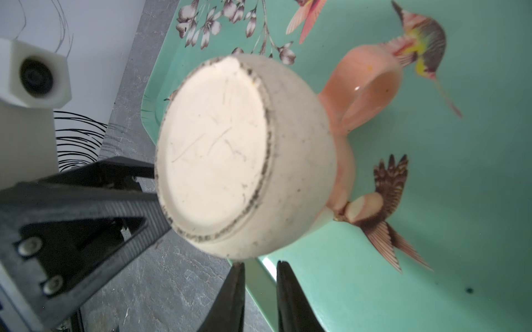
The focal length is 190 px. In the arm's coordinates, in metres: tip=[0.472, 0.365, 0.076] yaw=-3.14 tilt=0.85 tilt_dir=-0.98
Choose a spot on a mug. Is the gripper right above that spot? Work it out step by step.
Mug: pixel (255, 159)
Going straight down, the gripper lands at: (301, 251)
Offset right in the picture ≈ 0.027 m (measured in the arm's xy plane; from this camera angle, the point appears left of the landing spot)
Offset up in the picture ≈ 0.041 m
Picture right, in the arm's axes = (cos(yaw), sin(yaw)) = (cos(-3.14), sin(-3.14)) = (-1.000, -0.002)
Picture up, in the arm's axes = (-sin(yaw), cos(yaw)) = (0.002, -1.000)
Move = offset right · picture right + offset up · picture up = 0.027 · (-1.000, -0.002) + 0.041 · (0.002, -1.000) = (-0.027, -0.041) m
Goal = tip + move = (0.472, 0.365) + (-0.027, -0.041) = (0.445, 0.324) m
Length of the move = √((-0.027)² + (-0.041)²) = 0.049 m
Lined up (within 0.02 m)? 0.049 ≥ 0.02, so no
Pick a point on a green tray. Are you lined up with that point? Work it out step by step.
Green tray: pixel (462, 215)
Going straight down, the gripper lands at: (301, 251)
Offset right in the picture ≈ 0.090 m
Offset up in the picture ≈ 0.027 m
Picture right, in the arm's axes = (cos(yaw), sin(yaw)) = (cos(-3.14), sin(-3.14)) = (-1.000, -0.002)
Picture up, in the arm's axes = (-sin(yaw), cos(yaw)) = (0.002, -1.000)
Move = offset right · picture right + offset up · picture up = 0.090 · (-1.000, -0.002) + 0.027 · (0.002, -1.000) = (-0.090, -0.027) m
Goal = tip + move = (0.472, 0.365) + (-0.090, -0.027) = (0.382, 0.338) m
Length of the move = √((-0.090)² + (-0.027)²) = 0.094 m
Lined up (within 0.02 m)? 0.094 ≥ 0.02, so no
